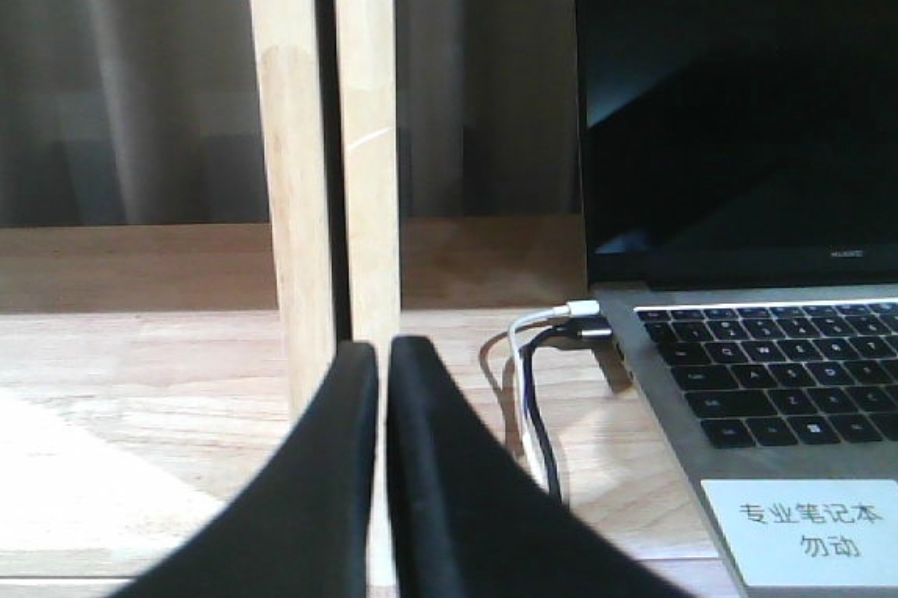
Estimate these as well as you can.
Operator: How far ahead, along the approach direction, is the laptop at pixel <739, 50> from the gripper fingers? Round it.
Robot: Approx. 36 centimeters
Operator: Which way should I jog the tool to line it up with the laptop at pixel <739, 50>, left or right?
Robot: Right
